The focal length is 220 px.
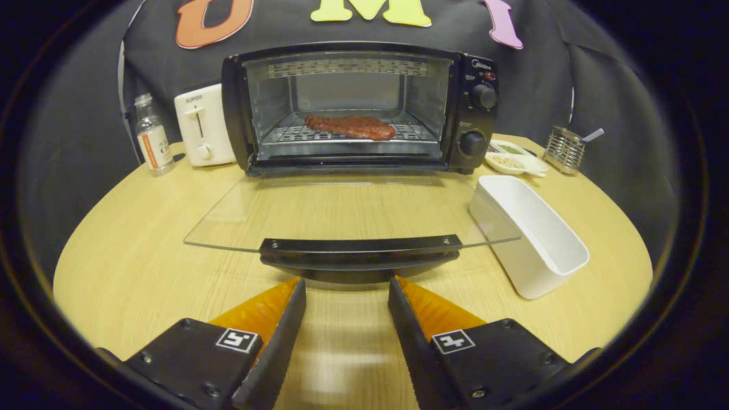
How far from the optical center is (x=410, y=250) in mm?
129

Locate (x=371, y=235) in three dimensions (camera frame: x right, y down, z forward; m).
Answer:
(0.007, 0.032, 0.205)

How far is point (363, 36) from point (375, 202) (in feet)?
1.773

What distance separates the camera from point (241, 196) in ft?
0.804

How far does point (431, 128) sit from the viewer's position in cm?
29.6

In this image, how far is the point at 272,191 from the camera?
0.259 metres

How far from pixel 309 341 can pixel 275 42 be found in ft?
2.260

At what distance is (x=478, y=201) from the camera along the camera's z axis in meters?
0.218

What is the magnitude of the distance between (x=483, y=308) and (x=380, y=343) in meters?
0.087

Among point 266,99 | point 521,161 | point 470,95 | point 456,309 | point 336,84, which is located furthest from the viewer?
point 336,84

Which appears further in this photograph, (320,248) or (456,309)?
(320,248)

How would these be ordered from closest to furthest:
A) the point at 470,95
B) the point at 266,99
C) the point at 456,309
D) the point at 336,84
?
the point at 456,309 → the point at 470,95 → the point at 266,99 → the point at 336,84

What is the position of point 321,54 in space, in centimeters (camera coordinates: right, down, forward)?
(-4.5, -19.2, 18.7)

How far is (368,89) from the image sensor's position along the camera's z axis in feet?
1.326

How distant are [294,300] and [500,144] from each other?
512 millimetres

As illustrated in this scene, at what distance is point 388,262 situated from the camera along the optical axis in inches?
5.27

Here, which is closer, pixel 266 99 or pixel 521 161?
pixel 266 99

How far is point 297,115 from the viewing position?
40.6 cm

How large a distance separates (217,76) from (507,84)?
92.7 centimetres

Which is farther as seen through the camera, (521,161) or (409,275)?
(521,161)

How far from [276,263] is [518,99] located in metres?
0.894

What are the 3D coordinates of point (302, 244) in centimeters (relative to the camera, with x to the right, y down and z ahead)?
(-3.8, 2.8, 13.0)

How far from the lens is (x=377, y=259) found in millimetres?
131
